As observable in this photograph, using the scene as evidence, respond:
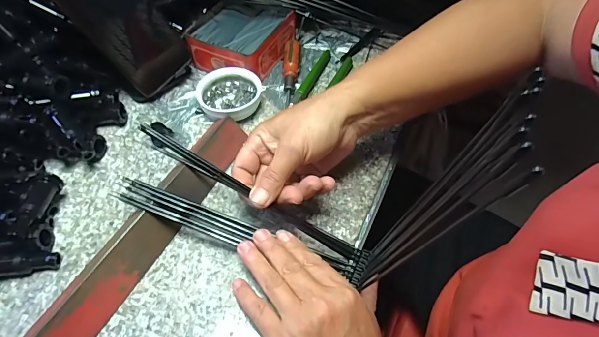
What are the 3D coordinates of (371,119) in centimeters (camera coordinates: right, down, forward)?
(6.4, -4.4, 33.4)

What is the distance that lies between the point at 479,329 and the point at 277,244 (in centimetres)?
17.3

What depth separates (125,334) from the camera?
11.54 inches

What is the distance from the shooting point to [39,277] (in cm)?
32.2

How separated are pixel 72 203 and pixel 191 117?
152mm

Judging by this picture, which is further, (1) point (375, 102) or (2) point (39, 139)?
(2) point (39, 139)

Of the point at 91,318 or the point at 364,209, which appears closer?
the point at 91,318

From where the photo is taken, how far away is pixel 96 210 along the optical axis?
0.362 meters

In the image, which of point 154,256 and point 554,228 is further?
point 154,256

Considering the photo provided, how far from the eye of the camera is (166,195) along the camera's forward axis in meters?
0.336

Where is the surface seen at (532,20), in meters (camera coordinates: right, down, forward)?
(0.197, -0.125, 0.315)

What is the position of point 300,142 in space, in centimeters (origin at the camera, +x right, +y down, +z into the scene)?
(0.1, -2.1, 30.0)

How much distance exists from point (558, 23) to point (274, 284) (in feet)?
1.028

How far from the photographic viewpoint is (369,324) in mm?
272

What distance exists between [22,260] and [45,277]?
23 millimetres

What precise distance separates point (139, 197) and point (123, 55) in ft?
2.260

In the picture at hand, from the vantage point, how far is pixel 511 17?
0.320 metres

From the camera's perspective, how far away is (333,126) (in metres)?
0.309

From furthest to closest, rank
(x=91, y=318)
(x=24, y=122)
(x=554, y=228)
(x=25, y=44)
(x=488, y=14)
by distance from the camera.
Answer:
(x=25, y=44), (x=24, y=122), (x=488, y=14), (x=91, y=318), (x=554, y=228)

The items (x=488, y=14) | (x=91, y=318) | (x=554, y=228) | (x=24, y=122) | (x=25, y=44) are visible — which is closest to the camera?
(x=554, y=228)

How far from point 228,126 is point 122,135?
0.414 feet

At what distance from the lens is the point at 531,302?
0.251 meters

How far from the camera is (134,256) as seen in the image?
31.7 cm
